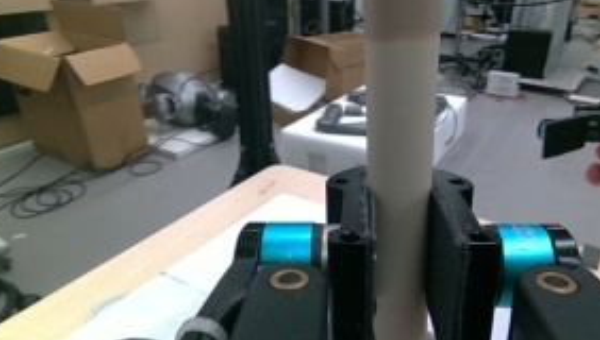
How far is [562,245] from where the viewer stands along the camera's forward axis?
0.07m

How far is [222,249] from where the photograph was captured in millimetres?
509

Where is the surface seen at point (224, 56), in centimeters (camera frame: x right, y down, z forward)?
(-50.4, -77.6, 326.5)

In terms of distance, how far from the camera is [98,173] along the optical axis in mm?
2168

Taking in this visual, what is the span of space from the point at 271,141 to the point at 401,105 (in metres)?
1.40

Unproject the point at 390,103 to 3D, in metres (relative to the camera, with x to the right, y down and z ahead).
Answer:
(0.016, -0.012, 0.081)

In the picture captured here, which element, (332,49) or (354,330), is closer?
(354,330)

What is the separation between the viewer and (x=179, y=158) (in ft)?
7.49

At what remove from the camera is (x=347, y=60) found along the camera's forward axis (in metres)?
2.67

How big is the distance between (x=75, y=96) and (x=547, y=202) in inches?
77.96

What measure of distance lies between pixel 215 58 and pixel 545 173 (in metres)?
2.29

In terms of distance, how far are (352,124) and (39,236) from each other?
125.6 centimetres

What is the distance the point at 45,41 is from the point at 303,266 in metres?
2.48

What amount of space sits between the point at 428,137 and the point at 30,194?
2.23 m

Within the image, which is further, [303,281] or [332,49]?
[332,49]

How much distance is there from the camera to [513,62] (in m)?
3.31

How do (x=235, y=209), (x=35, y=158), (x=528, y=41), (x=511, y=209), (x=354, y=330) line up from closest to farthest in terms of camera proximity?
(x=354, y=330) → (x=235, y=209) → (x=511, y=209) → (x=35, y=158) → (x=528, y=41)

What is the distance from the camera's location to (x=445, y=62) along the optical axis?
358.7cm

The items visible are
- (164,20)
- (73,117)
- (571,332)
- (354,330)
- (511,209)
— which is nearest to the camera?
(571,332)

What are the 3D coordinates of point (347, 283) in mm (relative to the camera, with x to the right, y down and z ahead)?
(8, 19, 76)

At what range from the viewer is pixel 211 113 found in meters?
2.46

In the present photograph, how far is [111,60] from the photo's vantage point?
202.2 cm

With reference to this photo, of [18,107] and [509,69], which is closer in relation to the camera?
[18,107]
